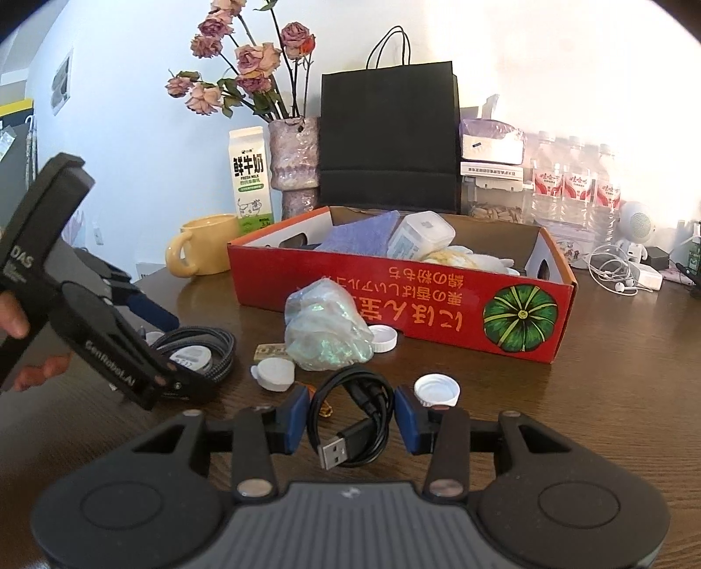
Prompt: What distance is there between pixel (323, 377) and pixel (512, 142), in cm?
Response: The real-world distance between pixel (323, 377) and pixel (512, 142) is approximately 44.4 cm.

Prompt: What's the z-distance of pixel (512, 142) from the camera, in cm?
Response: From the lens, pixel (512, 142) is about 40.5 cm away.

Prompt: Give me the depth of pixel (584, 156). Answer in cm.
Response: Seen from the camera, pixel (584, 156) lies at a depth of 43.4 cm.

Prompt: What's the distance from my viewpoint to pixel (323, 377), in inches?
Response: Pixel (323, 377) lies at roughly 9.3 in from the camera.

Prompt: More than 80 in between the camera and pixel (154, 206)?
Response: no

